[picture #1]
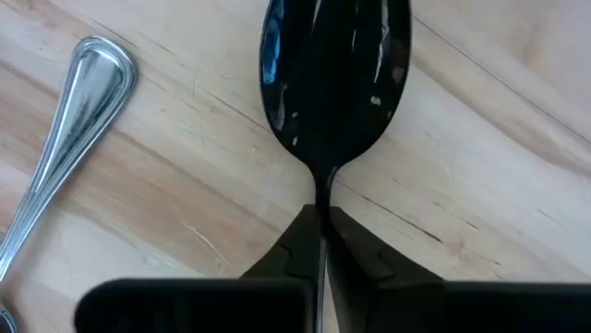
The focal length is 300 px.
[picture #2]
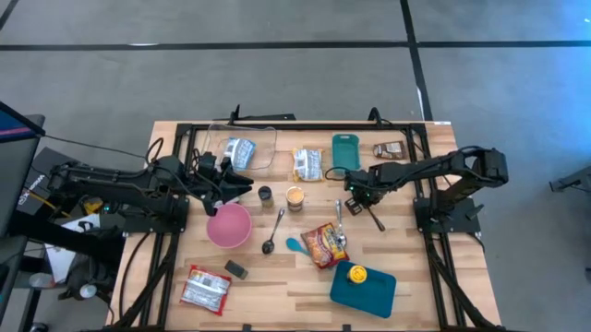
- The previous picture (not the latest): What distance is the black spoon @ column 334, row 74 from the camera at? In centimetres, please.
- It's roughly 8.8 centimetres from the lens.
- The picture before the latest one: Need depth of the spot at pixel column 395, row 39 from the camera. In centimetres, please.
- It's roughly 8.5 centimetres from the lens.
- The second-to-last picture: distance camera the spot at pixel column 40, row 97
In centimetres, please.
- The spot at pixel column 40, row 97 sits about 10.6 centimetres away.
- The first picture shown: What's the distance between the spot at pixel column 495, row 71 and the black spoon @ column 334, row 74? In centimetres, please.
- My estimate is 5.7 centimetres.
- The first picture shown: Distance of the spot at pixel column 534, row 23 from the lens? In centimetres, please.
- 9.5 centimetres from the camera.
